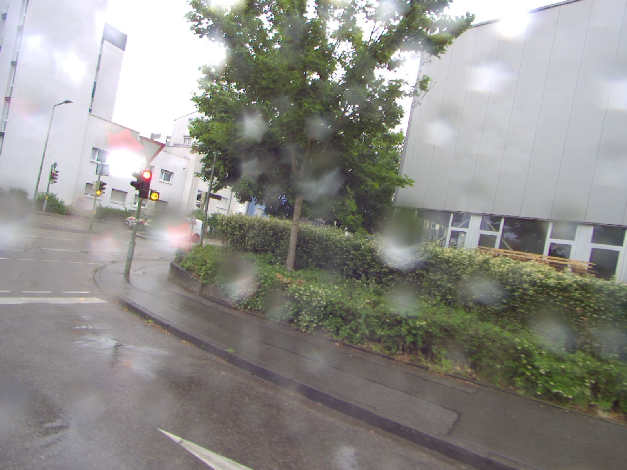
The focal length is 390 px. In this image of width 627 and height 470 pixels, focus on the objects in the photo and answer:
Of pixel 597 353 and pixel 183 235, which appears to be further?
pixel 183 235

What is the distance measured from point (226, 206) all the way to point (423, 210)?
36385 mm

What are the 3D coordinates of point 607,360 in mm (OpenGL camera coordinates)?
(3701, -1528, -5086)

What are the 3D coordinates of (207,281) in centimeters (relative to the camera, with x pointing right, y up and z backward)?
(-259, -108, -924)

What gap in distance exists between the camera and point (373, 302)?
7.14 metres

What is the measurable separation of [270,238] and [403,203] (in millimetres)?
9607

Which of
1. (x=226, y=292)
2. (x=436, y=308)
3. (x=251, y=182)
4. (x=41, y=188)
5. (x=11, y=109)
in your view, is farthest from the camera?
(x=41, y=188)

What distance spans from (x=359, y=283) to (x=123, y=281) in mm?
6777

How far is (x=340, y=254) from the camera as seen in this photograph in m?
8.92

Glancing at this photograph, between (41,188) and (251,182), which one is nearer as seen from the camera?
(251,182)

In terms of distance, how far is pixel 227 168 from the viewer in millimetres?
18125

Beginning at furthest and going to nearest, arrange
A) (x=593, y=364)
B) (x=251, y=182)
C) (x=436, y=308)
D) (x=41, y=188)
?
1. (x=41, y=188)
2. (x=251, y=182)
3. (x=436, y=308)
4. (x=593, y=364)

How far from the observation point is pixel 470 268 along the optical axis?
6.69 m

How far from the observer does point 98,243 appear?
19.7 metres

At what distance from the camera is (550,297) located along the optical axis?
585cm

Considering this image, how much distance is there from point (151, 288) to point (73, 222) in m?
23.1

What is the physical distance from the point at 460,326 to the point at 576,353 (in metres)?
1.50

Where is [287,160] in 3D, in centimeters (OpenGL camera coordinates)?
(-64, 178, -961)

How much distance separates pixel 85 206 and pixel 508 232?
3466 cm

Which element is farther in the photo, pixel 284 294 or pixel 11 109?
pixel 11 109

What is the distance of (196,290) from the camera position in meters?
9.30

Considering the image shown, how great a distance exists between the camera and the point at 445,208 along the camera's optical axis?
56.3 ft

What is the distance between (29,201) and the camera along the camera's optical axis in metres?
30.9
